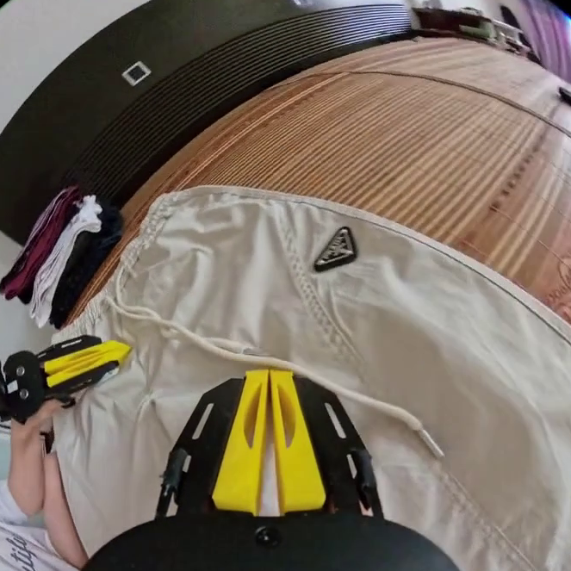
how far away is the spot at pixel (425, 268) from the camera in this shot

about 17.4 centimetres

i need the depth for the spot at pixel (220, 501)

about 4.5 centimetres

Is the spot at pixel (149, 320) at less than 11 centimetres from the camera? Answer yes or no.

no

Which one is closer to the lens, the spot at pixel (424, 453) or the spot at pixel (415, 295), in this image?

the spot at pixel (424, 453)

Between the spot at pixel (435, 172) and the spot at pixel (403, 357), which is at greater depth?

the spot at pixel (435, 172)

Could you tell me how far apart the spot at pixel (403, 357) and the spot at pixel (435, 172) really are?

about 21.2 centimetres

